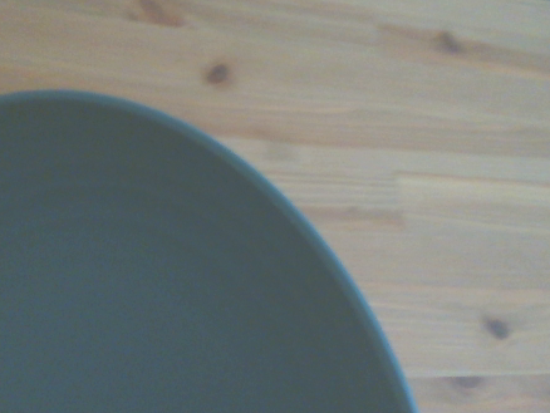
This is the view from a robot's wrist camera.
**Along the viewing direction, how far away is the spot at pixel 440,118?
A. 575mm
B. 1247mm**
A. 575mm

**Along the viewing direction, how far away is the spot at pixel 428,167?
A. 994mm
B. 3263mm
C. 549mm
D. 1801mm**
C. 549mm

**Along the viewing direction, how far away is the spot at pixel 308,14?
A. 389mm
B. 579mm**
B. 579mm

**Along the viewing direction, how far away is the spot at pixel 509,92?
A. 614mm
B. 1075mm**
A. 614mm

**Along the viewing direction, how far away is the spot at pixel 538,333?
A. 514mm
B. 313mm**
A. 514mm

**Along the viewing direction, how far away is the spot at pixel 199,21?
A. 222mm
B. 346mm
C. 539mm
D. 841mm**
C. 539mm

